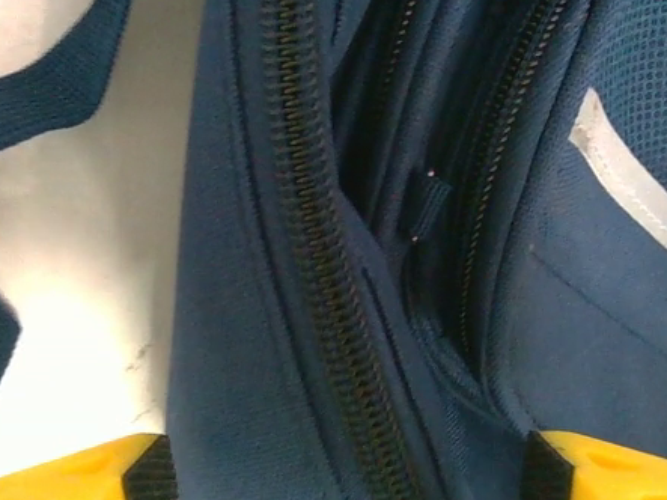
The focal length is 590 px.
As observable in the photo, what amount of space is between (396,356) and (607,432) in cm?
12.0

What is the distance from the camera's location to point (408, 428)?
0.297 ft

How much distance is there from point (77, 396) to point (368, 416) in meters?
0.076

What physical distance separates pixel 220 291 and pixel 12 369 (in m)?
0.059

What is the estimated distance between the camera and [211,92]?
0.086m

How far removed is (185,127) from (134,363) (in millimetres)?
56

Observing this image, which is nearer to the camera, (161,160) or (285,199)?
(285,199)

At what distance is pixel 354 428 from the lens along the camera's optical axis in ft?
0.294

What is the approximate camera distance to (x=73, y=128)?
0.397 feet

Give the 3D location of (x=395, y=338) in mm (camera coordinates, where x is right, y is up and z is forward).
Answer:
(9, -13, 91)

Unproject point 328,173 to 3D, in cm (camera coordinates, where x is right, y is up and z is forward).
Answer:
(-0.1, 1.1, 8.4)

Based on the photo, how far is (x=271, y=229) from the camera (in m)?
0.085

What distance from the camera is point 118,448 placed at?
0.279 feet

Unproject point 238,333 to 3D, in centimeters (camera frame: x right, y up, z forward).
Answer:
(-1.5, -1.3, 9.4)

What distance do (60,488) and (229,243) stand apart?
0.128 feet

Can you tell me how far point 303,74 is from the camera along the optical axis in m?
0.081

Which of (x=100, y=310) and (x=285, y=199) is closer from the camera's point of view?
(x=285, y=199)

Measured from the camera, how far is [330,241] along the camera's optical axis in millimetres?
85

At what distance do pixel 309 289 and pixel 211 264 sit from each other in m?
0.018

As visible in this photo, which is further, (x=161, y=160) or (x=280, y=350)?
(x=161, y=160)

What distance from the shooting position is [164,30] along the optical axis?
0.419 feet
